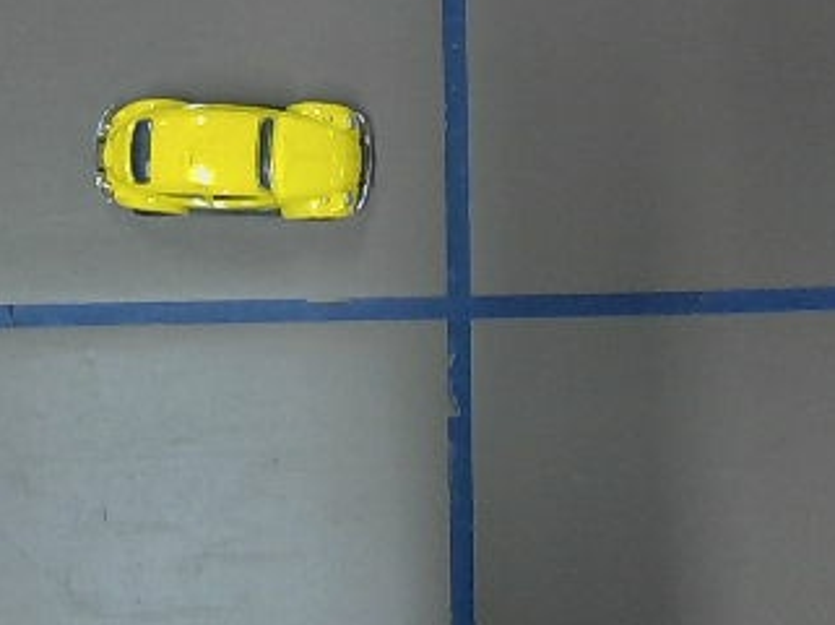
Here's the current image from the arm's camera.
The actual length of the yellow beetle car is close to 11 centimeters.
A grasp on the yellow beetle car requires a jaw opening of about 4 centimeters.
